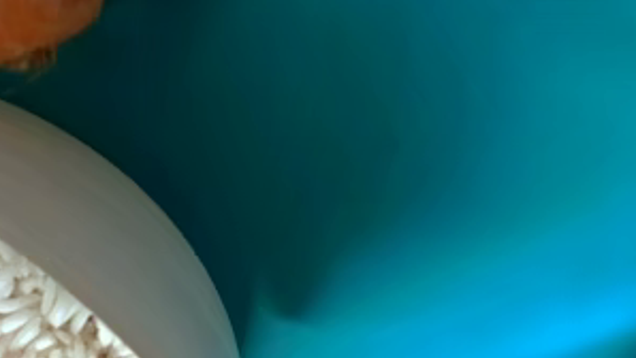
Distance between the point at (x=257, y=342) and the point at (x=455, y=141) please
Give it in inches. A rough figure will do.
about 2 in
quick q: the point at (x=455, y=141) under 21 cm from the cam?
yes
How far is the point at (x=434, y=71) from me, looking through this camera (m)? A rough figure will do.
about 0.10 m
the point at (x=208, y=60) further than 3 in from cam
yes
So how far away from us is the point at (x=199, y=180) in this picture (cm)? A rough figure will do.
about 10 cm
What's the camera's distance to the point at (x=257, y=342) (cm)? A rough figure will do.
about 11 cm
